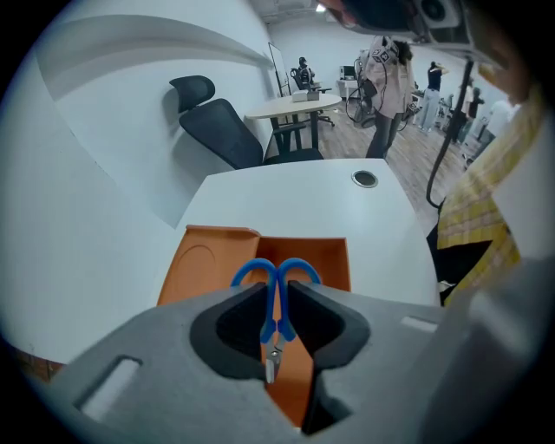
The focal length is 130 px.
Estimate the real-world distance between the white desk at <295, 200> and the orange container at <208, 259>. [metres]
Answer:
I'd say 0.205 m.
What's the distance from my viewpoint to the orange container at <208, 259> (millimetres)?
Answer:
The depth is 176 mm.
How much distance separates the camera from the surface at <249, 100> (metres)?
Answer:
Looks like 1.152 m.
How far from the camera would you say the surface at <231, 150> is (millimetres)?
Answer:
627 mm from the camera.
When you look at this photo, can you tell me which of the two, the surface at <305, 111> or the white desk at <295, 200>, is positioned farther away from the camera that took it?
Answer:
The surface at <305, 111> is farther.
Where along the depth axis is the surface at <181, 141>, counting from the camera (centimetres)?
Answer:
It's about 50.4 cm away.
